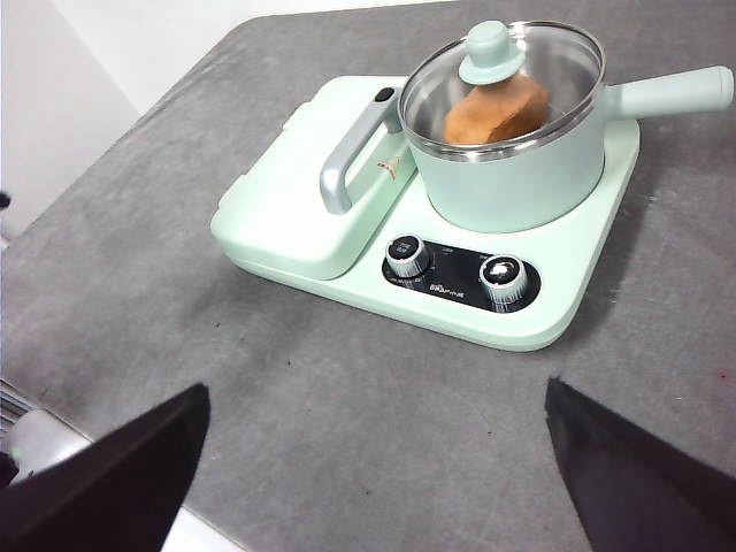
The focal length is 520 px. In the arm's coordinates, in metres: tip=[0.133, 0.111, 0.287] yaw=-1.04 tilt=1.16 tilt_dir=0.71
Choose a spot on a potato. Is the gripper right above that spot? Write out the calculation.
Potato: pixel (498, 112)
Going straight down, the gripper lands: below the picture
Error right in the picture ≈ 0.049 m
Error up in the picture ≈ 0.301 m
Picture right, in the arm's axes = (cos(yaw), sin(yaw)) = (cos(-1.04), sin(-1.04)) = (0.506, -0.862)
Picture up, in the arm's axes = (-sin(yaw), cos(yaw)) = (0.862, 0.506)
Move = error right · picture right + error up · picture up = 0.049 · (0.506, -0.862) + 0.301 · (0.862, 0.506) = (0.284, 0.110) m
Goal = tip + move = (0.133, 0.111) + (0.284, 0.110) = (0.417, 0.221) m
Length of the move = √(0.284² + 0.110²) = 0.305 m
Lined up (within 0.02 m)? 0.305 ≥ 0.02, so no
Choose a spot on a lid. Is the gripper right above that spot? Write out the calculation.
Lid: pixel (506, 85)
Going straight down, the gripper lands: below the picture
Error right in the picture ≈ 0.059 m
Error up in the picture ≈ 0.314 m
Picture right, in the arm's axes = (cos(yaw), sin(yaw)) = (cos(-1.04), sin(-1.04)) = (0.506, -0.862)
Picture up, in the arm's axes = (-sin(yaw), cos(yaw)) = (0.862, 0.506)
Move = error right · picture right + error up · picture up = 0.059 · (0.506, -0.862) + 0.314 · (0.862, 0.506) = (0.301, 0.108) m
Goal = tip + move = (0.133, 0.111) + (0.301, 0.108) = (0.434, 0.219) m
Length of the move = √(0.301² + 0.108²) = 0.320 m
Lined up (within 0.02 m)? 0.320 ≥ 0.02, so no
